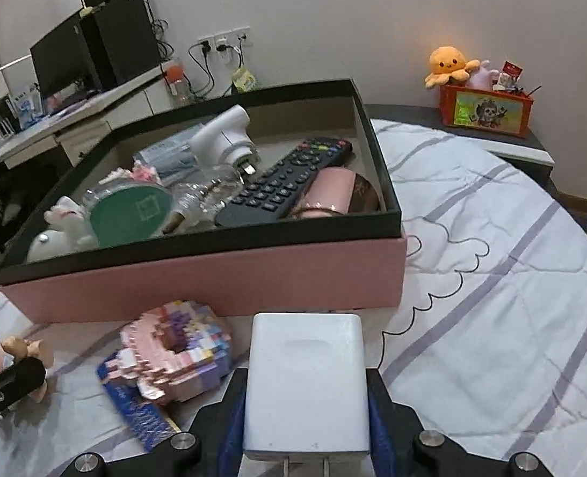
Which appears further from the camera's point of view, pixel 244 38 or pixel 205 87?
pixel 205 87

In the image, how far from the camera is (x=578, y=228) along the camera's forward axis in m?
0.19

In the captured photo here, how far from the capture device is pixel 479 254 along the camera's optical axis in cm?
17.9

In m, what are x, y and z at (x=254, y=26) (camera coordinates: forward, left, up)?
(1.158, 0.163, 0.883)

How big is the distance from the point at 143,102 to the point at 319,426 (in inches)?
53.60

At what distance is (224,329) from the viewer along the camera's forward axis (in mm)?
156

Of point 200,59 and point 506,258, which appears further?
point 200,59

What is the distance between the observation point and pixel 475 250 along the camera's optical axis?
182 mm

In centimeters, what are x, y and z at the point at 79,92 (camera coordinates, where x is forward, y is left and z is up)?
(133.0, 108.6, 80.4)

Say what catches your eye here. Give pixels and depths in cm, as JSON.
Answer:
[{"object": "pink cylinder", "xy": [330, 191], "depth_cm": 17.4}, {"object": "white plug adapter", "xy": [225, 140], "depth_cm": 26.0}, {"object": "white plush toy", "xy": [61, 231], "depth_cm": 21.8}, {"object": "red bin", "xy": [488, 113], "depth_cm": 95.3}, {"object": "black remote", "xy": [289, 180], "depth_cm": 23.6}, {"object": "green lid", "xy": [131, 212], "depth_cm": 22.7}]

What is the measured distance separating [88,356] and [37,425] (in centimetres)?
6.0

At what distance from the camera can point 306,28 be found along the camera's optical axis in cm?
112.4

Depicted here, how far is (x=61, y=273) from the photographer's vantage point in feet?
0.54

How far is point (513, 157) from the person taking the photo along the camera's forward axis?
2.864 ft

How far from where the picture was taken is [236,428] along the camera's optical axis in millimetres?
81

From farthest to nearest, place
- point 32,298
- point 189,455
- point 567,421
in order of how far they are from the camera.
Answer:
point 32,298 > point 567,421 > point 189,455

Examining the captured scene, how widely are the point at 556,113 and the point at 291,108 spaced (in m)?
1.36

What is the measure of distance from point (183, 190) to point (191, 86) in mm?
1375
